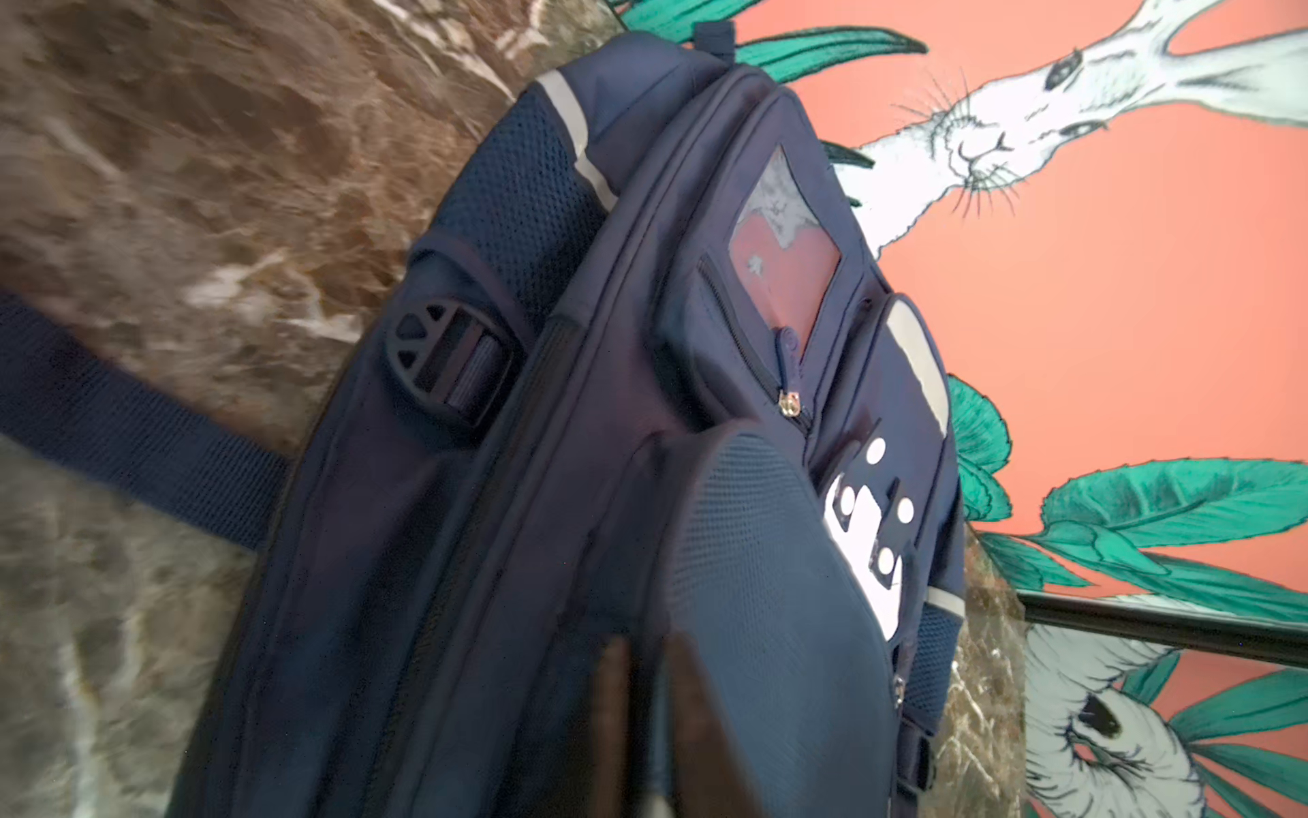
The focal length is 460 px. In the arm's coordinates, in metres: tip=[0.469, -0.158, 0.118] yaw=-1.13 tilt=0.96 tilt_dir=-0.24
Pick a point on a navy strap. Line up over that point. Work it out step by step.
Navy strap: at (188, 487)
Spot straight below the gripper: (452, 597)
Gap right in the image ≈ -0.074 m
Gap up in the image ≈ 0.034 m
Image right, in the arm's axes = (cos(yaw), sin(yaw)) = (cos(-1.13), sin(-1.13)) = (0.427, -0.904)
Image up, in the arm's axes = (-sin(yaw), cos(yaw)) = (0.904, 0.427)
Move = gap right · image right + gap up · image up = -0.074 · (0.427, -0.904) + 0.034 · (0.904, 0.427) = (-0.001, 0.081) m
New position = tip + move = (0.469, -0.158) + (-0.001, 0.081) = (0.468, -0.077) m
Length of the move = √((-0.001)² + 0.081²) = 0.081 m
Lined up to begin with (within 0.02 m)? 0.081 ≥ 0.02, so no
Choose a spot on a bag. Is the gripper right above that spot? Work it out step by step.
Bag: at (683, 382)
Spot straight below the gripper: (452, 597)
Gap right in the image ≈ 0.035 m
Gap up in the image ≈ 0.064 m
Image right, in the arm's axes = (cos(yaw), sin(yaw)) = (cos(-1.13), sin(-1.13)) = (0.427, -0.904)
Image up, in the arm's axes = (-sin(yaw), cos(yaw)) = (0.904, 0.427)
Move = gap right · image right + gap up · image up = 0.035 · (0.427, -0.904) + 0.064 · (0.904, 0.427) = (0.073, -0.004) m
New position = tip + move = (0.469, -0.158) + (0.073, -0.004) = (0.542, -0.162) m
Length of the move = √(0.073² + (-0.004)²) = 0.073 m
Lined up (within 0.02 m)? 0.073 ≥ 0.02, so no
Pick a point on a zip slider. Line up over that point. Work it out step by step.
Zip slider: at (787, 339)
Spot straight below the gripper: (452, 597)
Gap right in the image ≈ 0.103 m
Gap up in the image ≈ 0.093 m
Image right, in the arm's axes = (cos(yaw), sin(yaw)) = (cos(-1.13), sin(-1.13)) = (0.427, -0.904)
Image up, in the arm's axes = (-sin(yaw), cos(yaw)) = (0.904, 0.427)
Move = gap right · image right + gap up · image up = 0.103 · (0.427, -0.904) + 0.093 · (0.904, 0.427) = (0.128, -0.053) m
New position = tip + move = (0.469, -0.158) + (0.128, -0.053) = (0.597, -0.211) m
Length of the move = √(0.128² + (-0.053)²) = 0.139 m
Lined up to begin with (within 0.02 m)? 0.139 ≥ 0.02, so no
